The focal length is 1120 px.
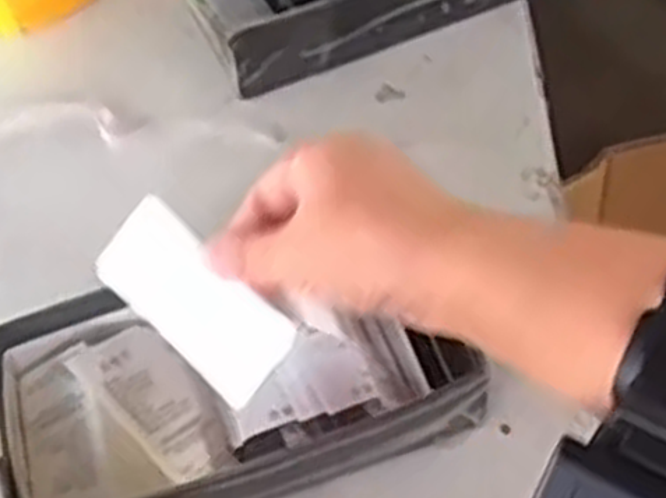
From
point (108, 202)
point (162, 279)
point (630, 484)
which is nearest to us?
point (630, 484)

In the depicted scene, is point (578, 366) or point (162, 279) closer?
point (578, 366)

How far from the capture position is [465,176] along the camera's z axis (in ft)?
2.04

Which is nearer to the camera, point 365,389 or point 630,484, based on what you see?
point 630,484

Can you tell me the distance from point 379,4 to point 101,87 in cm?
17.7

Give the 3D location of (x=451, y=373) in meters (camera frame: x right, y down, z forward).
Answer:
(0.053, 0.055, 0.499)

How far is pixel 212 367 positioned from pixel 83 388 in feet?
0.23

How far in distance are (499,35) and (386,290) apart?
301 millimetres

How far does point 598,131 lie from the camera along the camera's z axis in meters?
2.06

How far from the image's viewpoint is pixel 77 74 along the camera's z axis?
688 millimetres

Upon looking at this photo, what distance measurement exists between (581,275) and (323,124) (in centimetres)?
28.6

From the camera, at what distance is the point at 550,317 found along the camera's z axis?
398 millimetres

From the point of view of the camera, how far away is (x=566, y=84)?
201.6 centimetres

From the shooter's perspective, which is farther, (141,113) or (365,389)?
(141,113)

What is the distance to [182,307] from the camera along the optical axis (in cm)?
49.5

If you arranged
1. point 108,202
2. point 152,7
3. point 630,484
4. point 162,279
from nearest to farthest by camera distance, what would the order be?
point 630,484
point 162,279
point 108,202
point 152,7

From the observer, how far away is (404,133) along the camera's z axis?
25.05 inches

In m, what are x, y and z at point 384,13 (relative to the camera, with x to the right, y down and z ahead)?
(0.030, -0.139, 0.652)

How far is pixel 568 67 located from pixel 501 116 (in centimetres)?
141.6

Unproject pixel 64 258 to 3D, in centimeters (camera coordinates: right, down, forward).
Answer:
(-14.5, 0.5, 61.3)

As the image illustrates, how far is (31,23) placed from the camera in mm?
699

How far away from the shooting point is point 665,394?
0.37m

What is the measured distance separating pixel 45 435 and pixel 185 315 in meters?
0.09
